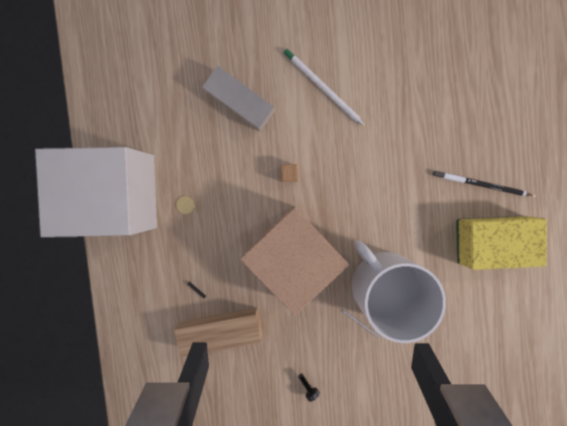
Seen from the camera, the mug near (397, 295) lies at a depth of 469 mm.
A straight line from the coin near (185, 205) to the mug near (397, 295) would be 310 mm long.
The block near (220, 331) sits 447 mm from the camera.
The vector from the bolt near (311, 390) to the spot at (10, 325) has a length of 1377 mm.
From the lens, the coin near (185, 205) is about 465 mm away.
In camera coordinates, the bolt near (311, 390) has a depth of 468 mm.
